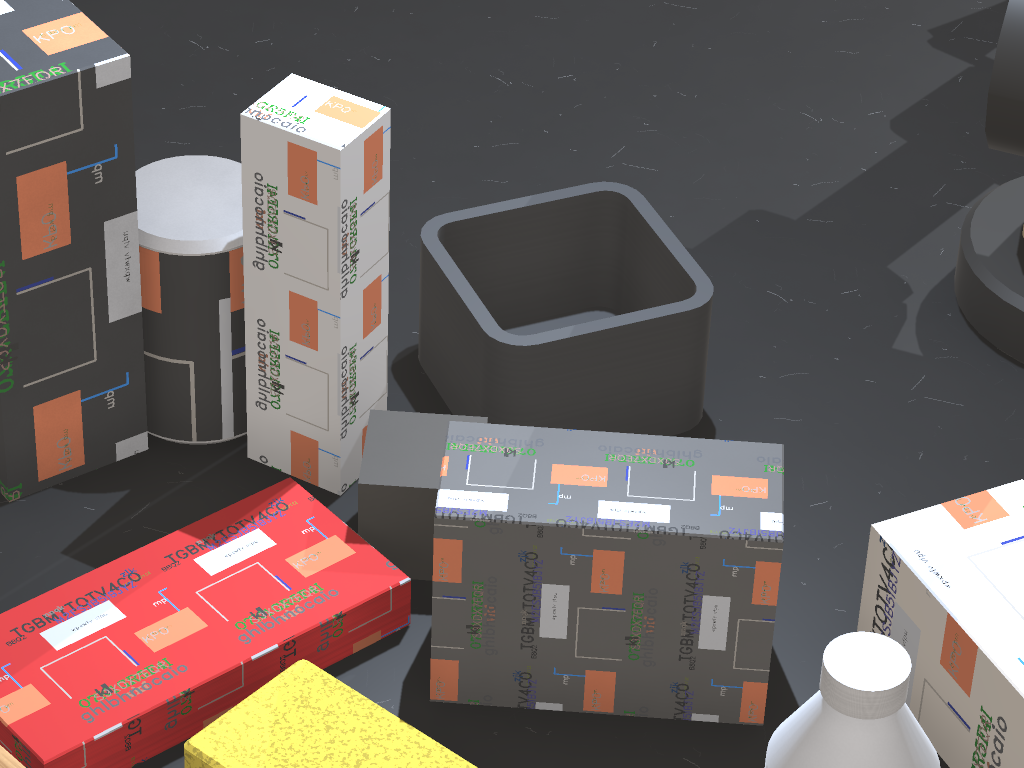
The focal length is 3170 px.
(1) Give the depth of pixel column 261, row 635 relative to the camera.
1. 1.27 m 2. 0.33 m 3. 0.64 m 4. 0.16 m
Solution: 1
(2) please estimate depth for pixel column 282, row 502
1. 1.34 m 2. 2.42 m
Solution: 1
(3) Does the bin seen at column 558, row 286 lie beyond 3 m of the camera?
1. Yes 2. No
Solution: 2
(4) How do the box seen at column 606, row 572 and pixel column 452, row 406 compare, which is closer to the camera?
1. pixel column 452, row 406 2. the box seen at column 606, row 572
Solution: 2
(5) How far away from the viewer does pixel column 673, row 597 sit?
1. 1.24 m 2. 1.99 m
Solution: 1
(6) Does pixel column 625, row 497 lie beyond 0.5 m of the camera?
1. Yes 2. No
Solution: 1
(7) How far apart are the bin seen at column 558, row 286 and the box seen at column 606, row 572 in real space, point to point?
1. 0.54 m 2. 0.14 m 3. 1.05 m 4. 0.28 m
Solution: 4
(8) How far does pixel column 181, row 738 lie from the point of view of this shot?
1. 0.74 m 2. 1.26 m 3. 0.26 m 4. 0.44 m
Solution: 2
